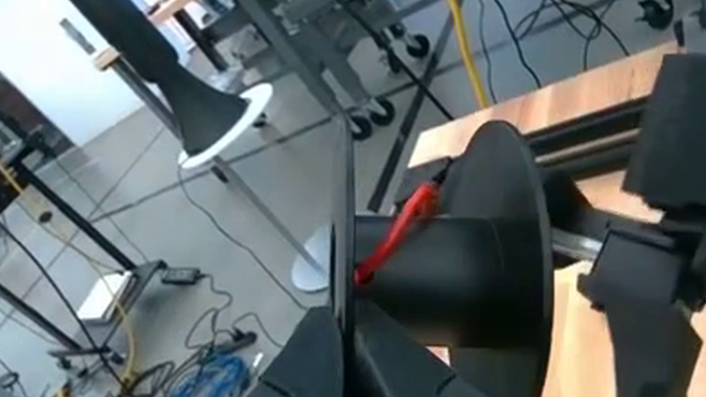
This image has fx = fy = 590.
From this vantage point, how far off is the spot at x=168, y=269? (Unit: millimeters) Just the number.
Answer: 2818
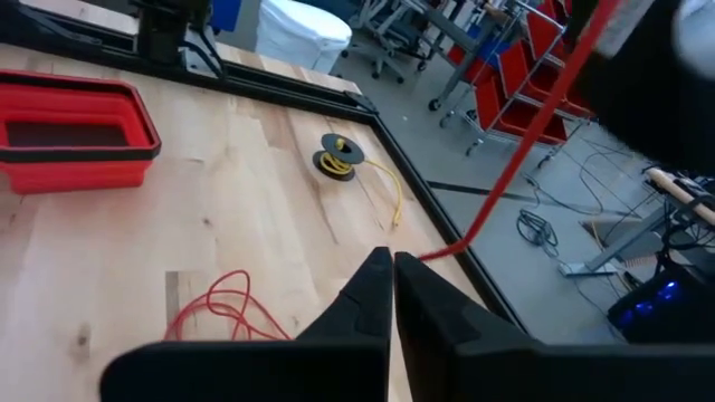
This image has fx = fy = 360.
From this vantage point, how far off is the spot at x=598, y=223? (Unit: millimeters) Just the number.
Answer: 3068
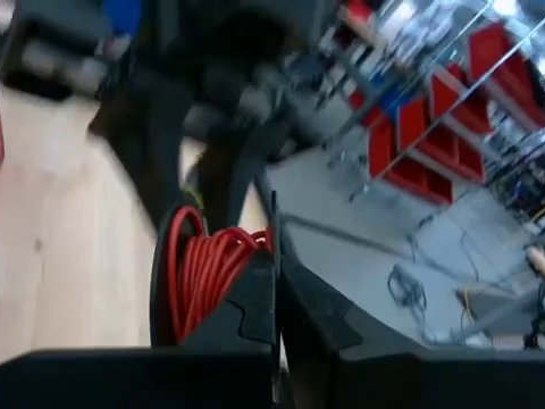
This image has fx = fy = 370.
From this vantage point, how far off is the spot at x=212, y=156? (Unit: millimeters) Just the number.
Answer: 213
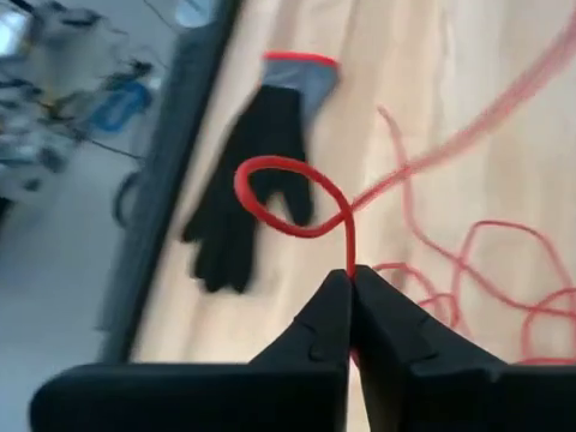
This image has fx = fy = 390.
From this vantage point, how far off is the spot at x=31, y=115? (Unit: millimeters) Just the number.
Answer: 2247
